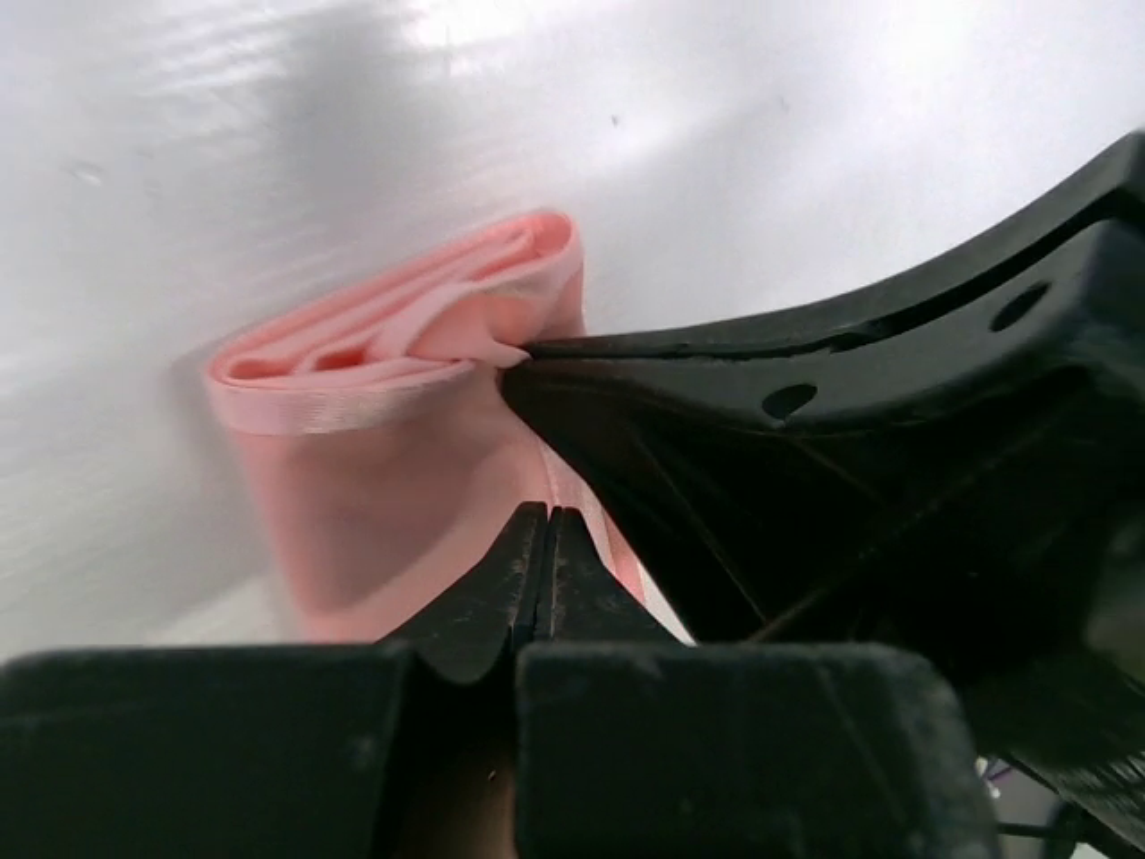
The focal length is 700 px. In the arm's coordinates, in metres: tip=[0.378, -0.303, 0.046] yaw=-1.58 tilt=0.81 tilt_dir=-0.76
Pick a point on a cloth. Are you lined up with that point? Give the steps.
Cloth: pixel (469, 487)
Where the gripper would land if lowered vertically: (514, 494)
Error right in the image ≈ -0.009 m
Error up in the image ≈ 0.003 m
Image right, in the arm's axes = (cos(yaw), sin(yaw)) = (cos(-1.58), sin(-1.58)) = (-0.009, -1.000)
Image up, in the arm's axes = (-sin(yaw), cos(yaw)) = (1.000, -0.009)
Move = error right · image right + error up · image up = -0.009 · (-0.009, -1.000) + 0.003 · (1.000, -0.009) = (0.003, 0.009) m
Goal = tip + move = (0.378, -0.303) + (0.003, 0.009) = (0.381, -0.294) m
Distance to move = √(0.003² + 0.009²) = 0.009 m
Lined up (within 0.02 m)? 0.009 < 0.02, so yes
